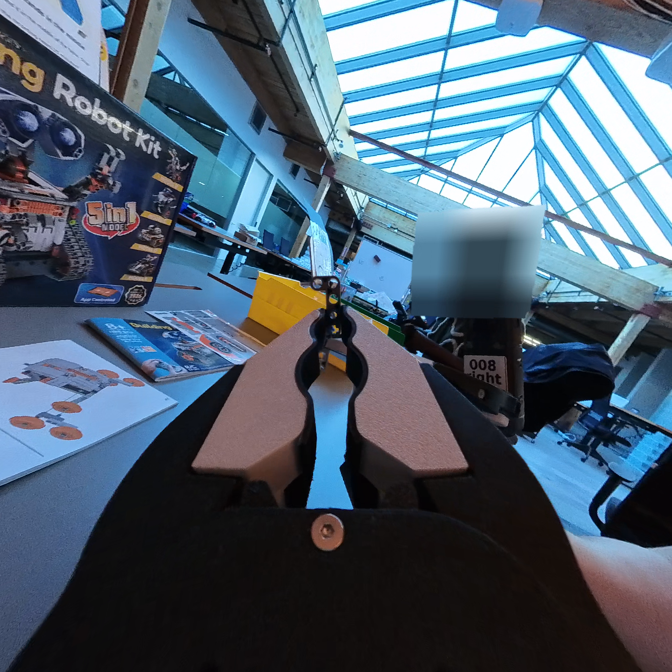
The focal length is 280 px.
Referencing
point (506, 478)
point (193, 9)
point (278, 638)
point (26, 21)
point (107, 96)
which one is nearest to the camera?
point (278, 638)

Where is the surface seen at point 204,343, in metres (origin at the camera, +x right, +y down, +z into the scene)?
(-0.181, 0.011, 0.389)

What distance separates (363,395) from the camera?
0.08 metres

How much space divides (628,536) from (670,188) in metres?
6.17

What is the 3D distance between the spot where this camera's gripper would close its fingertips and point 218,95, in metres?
6.22

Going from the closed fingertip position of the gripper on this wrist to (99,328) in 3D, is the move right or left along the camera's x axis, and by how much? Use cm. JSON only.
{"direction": "left", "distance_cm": 25.1}

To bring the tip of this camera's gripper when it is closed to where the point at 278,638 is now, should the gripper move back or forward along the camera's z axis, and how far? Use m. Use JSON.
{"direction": "back", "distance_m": 0.114}

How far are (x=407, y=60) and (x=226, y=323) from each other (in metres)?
6.25

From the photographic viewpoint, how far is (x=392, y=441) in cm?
7.0

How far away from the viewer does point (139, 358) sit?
28.0 cm

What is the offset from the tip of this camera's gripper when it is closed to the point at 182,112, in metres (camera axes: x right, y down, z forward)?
(-2.332, -3.379, 4.122)

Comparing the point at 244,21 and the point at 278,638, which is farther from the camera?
the point at 244,21

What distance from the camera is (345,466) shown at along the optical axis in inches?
8.05

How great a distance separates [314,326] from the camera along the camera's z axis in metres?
0.12

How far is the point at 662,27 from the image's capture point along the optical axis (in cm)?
160.6

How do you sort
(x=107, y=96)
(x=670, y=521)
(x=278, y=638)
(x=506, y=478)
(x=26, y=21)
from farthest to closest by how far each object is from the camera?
(x=670, y=521) → (x=26, y=21) → (x=107, y=96) → (x=506, y=478) → (x=278, y=638)

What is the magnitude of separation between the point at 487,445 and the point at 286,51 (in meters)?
5.25

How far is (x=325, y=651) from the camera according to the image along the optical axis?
0.126 feet

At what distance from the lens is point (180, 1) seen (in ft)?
11.60

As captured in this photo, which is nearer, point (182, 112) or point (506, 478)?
point (506, 478)

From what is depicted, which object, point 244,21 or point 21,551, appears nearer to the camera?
point 21,551

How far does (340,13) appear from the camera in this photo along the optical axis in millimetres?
4051

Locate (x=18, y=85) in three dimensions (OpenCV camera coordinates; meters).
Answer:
(-0.239, -0.188, 0.212)

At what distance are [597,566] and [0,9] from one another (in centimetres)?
73.2

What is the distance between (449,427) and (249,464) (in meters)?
0.05

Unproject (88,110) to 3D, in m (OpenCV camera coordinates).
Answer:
(-0.223, -0.203, 0.254)

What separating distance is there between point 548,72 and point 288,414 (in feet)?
22.05
